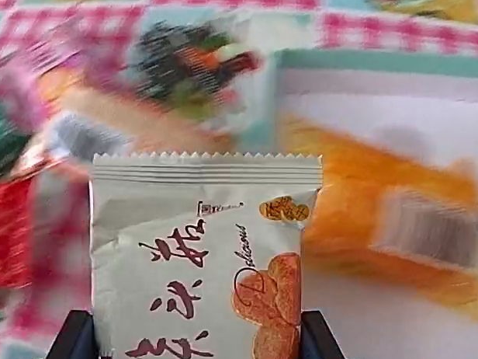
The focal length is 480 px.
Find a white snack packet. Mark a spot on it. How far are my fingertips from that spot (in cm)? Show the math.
Where the fingertips would meet: at (193, 328), depth ≈ 12.9 cm
White snack packet: at (195, 242), depth ≈ 12.1 cm
Forward = object depth - fingertip depth = 12.1 - 12.9 = -0.8 cm
Right of the fingertips ≈ 0.1 cm
Down from the fingertips ≈ -2.5 cm
Distance = √(forward² + right² + down²) = √((-0.8)² + 0.1² + (-2.5)²) = 2.6 cm
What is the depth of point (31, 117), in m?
0.27
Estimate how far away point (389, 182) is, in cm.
16.0
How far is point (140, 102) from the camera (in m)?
0.22
